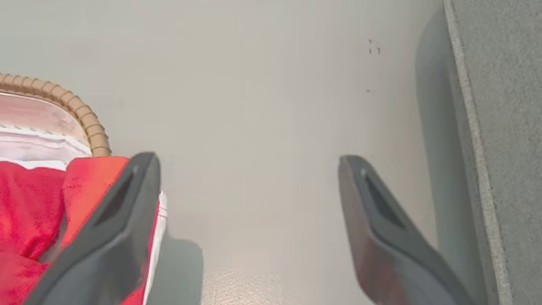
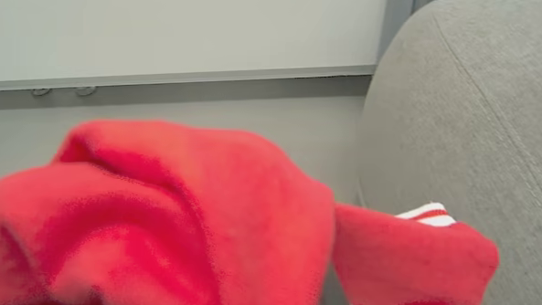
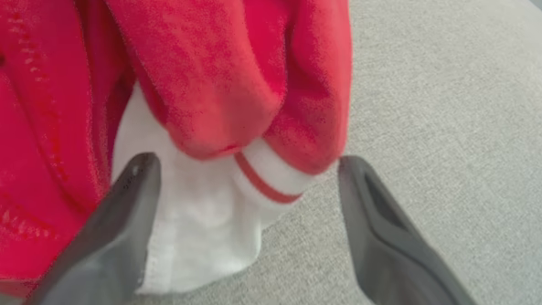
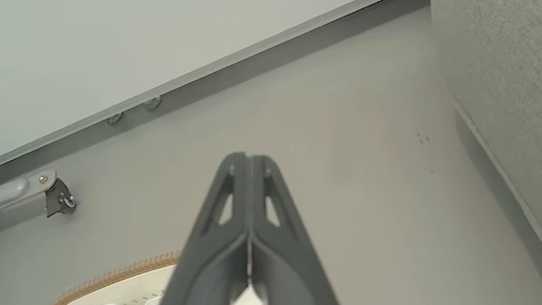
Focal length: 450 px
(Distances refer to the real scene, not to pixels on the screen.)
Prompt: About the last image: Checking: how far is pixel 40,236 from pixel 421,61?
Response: 28.1 in

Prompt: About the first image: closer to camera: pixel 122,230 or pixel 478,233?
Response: pixel 122,230

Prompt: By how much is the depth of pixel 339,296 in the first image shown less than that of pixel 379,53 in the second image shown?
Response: 15.5 in

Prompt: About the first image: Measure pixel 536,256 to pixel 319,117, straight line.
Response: 9.3 in

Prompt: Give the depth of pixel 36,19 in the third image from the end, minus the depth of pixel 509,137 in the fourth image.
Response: 12.7 in

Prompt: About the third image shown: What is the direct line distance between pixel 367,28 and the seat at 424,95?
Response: 2.8 in

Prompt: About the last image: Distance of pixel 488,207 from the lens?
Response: 20.7 in

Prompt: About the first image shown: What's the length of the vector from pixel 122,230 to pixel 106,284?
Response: 0.4 in

